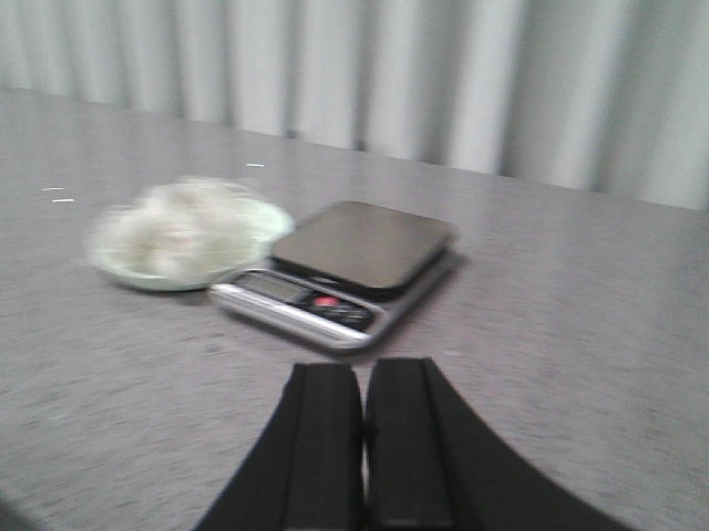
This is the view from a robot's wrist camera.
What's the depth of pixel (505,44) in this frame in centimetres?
68.7 cm, roughly.
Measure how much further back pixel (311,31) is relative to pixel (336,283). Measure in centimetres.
37.4 cm more distance.
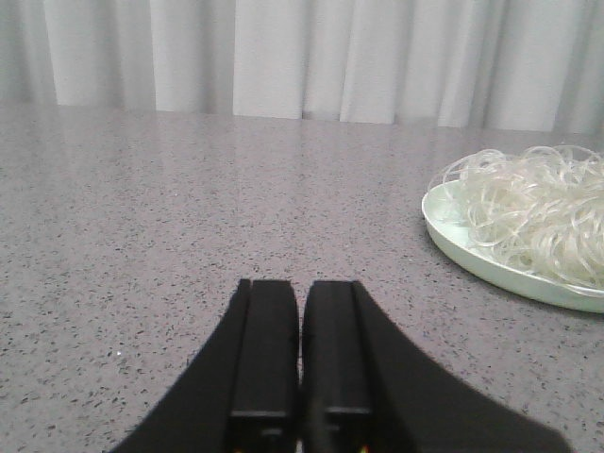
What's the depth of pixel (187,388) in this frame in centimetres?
7.3 cm, roughly.
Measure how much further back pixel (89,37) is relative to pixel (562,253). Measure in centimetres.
41.5 cm more distance.
